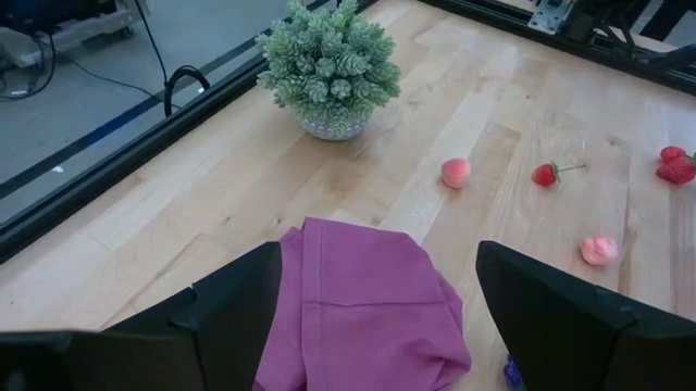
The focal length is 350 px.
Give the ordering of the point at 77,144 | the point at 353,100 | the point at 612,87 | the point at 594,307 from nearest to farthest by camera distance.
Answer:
the point at 594,307 < the point at 353,100 < the point at 612,87 < the point at 77,144

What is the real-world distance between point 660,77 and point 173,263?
2.558 feet

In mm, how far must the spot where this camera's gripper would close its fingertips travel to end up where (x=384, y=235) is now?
201

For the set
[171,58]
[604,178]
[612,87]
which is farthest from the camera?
[171,58]

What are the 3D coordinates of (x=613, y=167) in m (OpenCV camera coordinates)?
(0.342, -0.040, 0.453)

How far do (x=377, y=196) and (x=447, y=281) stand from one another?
4.81 inches

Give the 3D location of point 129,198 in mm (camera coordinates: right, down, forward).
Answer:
(-229, 0, 361)

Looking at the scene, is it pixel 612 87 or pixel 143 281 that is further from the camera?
pixel 612 87

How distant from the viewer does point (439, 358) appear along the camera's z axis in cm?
26.5

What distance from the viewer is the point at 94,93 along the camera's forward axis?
1.671 metres

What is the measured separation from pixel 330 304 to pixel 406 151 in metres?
0.232

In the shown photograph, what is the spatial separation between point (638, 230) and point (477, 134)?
0.694 ft

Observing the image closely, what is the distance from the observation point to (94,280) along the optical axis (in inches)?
12.05

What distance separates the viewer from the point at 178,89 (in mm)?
1687

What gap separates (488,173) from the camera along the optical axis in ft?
1.399

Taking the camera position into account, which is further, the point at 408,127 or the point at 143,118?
the point at 143,118

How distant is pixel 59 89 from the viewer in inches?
65.62

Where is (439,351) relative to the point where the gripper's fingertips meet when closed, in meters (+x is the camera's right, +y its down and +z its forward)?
(0.057, 0.097, 0.156)

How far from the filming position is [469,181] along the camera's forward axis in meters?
0.414

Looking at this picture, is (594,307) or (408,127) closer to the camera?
(594,307)

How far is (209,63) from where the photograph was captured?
6.245 ft

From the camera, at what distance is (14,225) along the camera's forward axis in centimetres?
31.4

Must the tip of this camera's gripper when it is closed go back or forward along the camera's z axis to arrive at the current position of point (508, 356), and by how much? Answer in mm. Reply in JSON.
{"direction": "forward", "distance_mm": 182}

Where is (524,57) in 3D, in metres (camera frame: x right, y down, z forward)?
(0.303, -0.247, 0.608)

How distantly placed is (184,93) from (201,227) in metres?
1.627

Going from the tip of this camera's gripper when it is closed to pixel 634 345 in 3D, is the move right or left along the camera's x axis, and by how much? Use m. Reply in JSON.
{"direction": "right", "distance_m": 0.034}

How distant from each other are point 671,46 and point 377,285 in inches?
30.47
